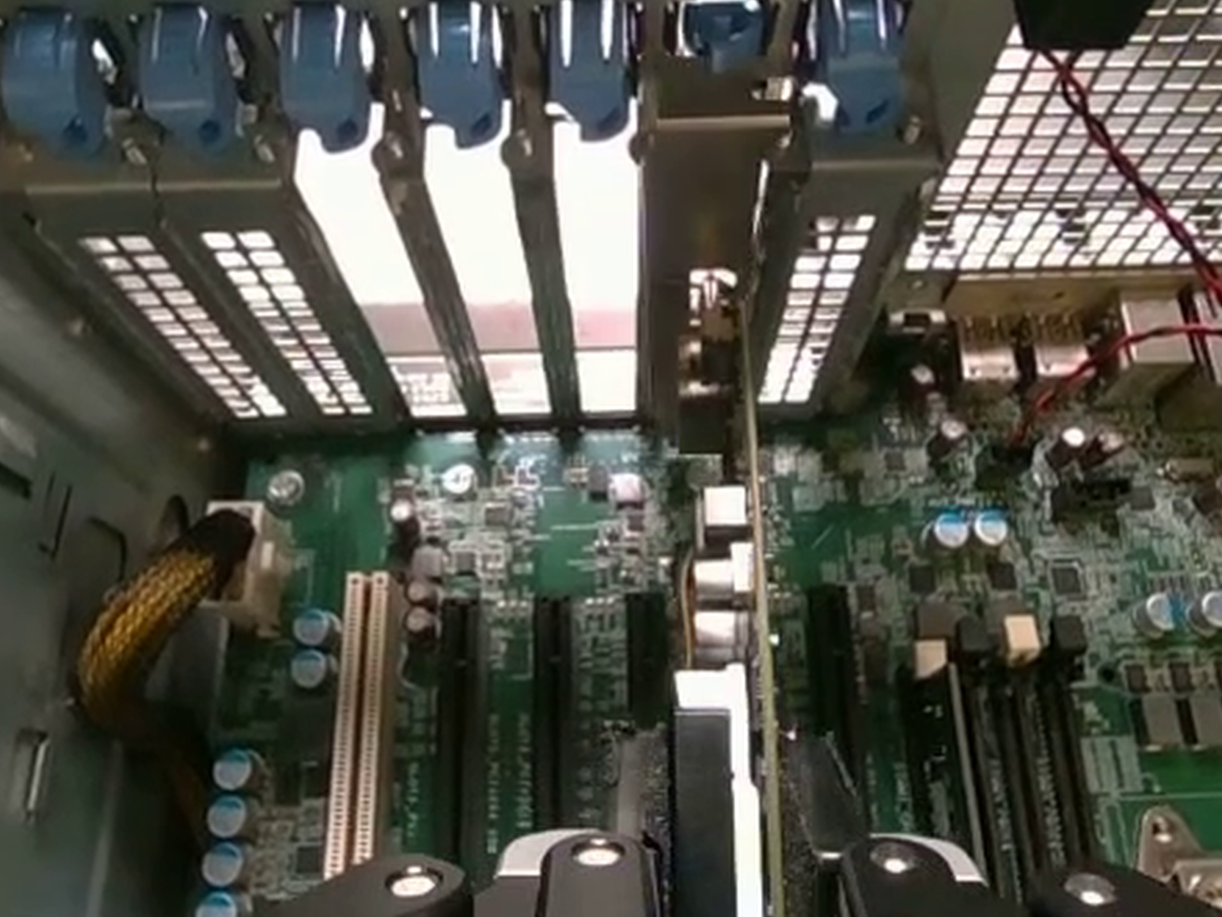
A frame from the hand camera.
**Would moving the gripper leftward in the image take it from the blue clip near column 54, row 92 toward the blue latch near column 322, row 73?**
No

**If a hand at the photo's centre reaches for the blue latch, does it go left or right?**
Left

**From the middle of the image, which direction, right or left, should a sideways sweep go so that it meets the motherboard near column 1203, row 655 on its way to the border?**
Right

